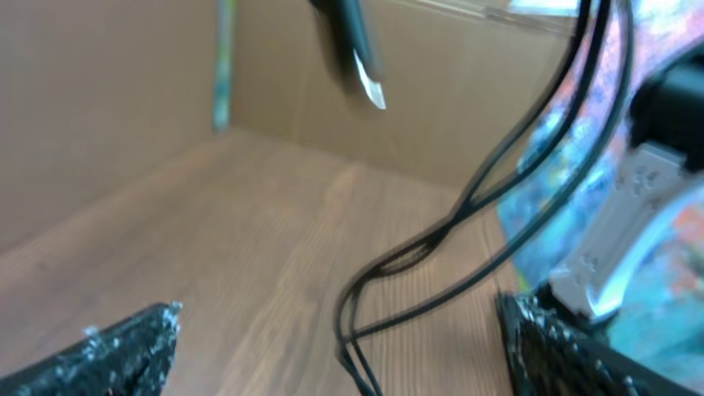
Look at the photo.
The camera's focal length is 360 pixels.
The point at 69,67 is how far from the camera?
[A] 36.0 inches [B] 62.2 inches [C] 107.4 inches [D] 20.9 inches

[D] 20.9 inches

How much farther into the scene does the point at 400,166 lie than the point at 311,307?
[A] 17.9 inches [B] 10.6 inches

[A] 17.9 inches

Please compute the straight-line distance between the point at 311,307 and the point at 306,69.
[A] 51.4 inches [B] 25.0 inches

[B] 25.0 inches

How far back from the lens is the point at 53,279?
[A] 19.1 inches [B] 40.0 inches

[A] 19.1 inches

Please report the distance between the lens and the point at 430,314.
[A] 22.8 inches [B] 7.6 inches [C] 4.4 inches [D] 13.2 inches

[A] 22.8 inches

Camera-to-point at 140,89 range?
[A] 18.2 inches [B] 39.4 inches [C] 26.8 inches

[C] 26.8 inches

how far is the point at 430,314 from the point at 69,67 in real life
[A] 26.5 inches [B] 17.9 inches [C] 39.1 inches [D] 57.7 inches

[A] 26.5 inches

